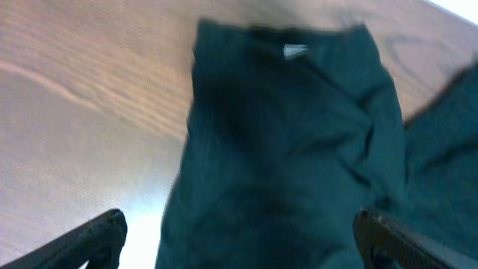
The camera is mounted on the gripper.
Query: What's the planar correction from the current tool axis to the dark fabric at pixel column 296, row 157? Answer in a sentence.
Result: It's 6.9 centimeters to the right and 8.8 centimeters down in the gripper's frame.
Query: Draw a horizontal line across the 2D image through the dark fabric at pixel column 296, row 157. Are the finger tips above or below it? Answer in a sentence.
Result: The finger tips appear below the dark fabric at pixel column 296, row 157 in the 2D image.
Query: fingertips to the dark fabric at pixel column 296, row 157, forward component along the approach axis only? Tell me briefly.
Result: Roughly 19.2 centimeters ahead of the tips.
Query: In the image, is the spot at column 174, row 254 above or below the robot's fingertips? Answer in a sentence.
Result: In the image, the spot at column 174, row 254 is below the robot's fingertips.
